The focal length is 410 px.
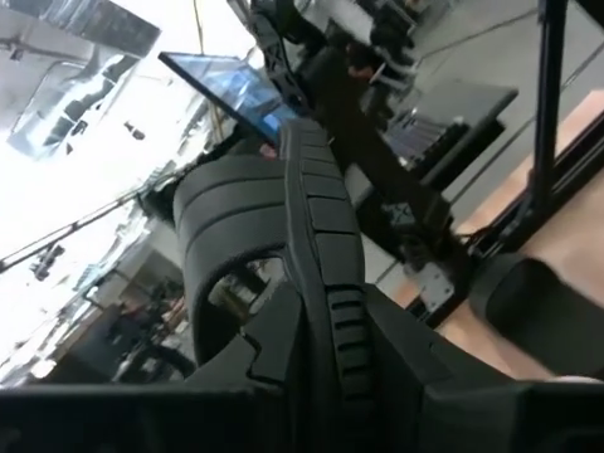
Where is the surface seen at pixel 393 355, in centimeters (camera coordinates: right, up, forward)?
(1.6, -2.2, 7.0)

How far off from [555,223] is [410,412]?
62.5 cm

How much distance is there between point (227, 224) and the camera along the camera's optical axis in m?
0.130

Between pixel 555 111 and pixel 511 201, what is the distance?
0.541 ft

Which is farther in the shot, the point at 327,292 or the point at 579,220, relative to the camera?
the point at 579,220

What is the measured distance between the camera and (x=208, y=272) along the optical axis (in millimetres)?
123

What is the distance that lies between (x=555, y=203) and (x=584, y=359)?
285 millimetres

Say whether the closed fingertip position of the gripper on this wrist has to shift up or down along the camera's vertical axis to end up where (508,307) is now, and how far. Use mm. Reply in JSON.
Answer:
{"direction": "down", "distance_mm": 78}

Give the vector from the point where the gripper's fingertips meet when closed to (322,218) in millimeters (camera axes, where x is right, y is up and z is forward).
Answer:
(0, 22, 7)

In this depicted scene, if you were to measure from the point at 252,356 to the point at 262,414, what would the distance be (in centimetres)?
2.9

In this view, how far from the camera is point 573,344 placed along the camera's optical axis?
1.333 feet

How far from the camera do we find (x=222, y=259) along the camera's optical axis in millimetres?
122

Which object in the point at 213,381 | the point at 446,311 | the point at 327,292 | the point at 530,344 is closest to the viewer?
the point at 213,381

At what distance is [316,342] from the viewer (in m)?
0.088

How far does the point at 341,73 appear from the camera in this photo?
0.488m

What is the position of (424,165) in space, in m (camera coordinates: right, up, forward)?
(0.281, 0.140, 0.948)

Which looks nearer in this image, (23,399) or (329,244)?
(23,399)

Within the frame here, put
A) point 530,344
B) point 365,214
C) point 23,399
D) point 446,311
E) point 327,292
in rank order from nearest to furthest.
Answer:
point 23,399, point 327,292, point 530,344, point 446,311, point 365,214

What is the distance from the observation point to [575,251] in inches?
20.55

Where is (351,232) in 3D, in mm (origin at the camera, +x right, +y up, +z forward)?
(13, -2, 113)

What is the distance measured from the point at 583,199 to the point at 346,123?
1.158ft

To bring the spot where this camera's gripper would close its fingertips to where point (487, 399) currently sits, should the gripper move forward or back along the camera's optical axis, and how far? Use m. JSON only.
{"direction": "back", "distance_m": 0.066}

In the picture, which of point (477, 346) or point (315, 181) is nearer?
point (315, 181)

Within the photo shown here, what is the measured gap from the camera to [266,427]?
0.040 metres

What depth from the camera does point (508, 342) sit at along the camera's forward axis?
0.479 meters

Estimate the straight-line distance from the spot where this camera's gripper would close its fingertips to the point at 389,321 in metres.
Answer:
0.030

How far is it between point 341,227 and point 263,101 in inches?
40.14
